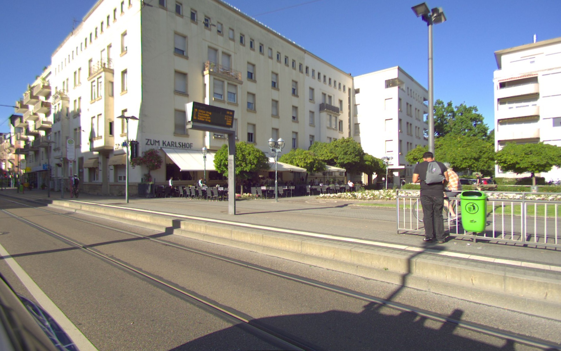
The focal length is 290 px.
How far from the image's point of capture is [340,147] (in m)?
32.9

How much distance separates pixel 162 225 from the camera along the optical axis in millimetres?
8794

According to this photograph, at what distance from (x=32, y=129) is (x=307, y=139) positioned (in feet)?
174

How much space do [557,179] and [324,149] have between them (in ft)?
95.5

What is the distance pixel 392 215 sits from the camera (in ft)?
36.0

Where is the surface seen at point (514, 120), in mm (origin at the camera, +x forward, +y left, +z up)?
(38964, -31936, 7061)

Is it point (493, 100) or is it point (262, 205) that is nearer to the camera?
point (262, 205)

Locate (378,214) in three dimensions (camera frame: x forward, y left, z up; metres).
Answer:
(11.20, -3.93, -1.49)

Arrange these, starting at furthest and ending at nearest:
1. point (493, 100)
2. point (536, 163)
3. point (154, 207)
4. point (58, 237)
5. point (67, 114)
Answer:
point (493, 100) > point (67, 114) > point (536, 163) > point (154, 207) > point (58, 237)

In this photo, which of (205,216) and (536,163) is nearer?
(205,216)

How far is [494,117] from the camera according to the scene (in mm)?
40325

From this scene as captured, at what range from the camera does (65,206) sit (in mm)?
15515

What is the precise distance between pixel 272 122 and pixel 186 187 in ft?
47.7

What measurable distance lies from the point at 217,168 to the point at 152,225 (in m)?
13.4

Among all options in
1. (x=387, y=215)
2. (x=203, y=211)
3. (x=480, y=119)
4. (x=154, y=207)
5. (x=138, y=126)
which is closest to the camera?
(x=387, y=215)

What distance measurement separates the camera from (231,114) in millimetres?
9888

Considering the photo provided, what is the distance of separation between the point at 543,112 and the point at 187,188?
4443cm

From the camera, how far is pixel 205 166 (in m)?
24.3

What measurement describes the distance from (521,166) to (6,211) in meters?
37.5

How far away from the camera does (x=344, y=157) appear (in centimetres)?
3301

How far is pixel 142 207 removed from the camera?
43.1 feet

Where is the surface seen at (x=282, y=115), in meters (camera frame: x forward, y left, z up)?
(36.06, -0.85, 7.06)

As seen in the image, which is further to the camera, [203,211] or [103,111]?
[103,111]
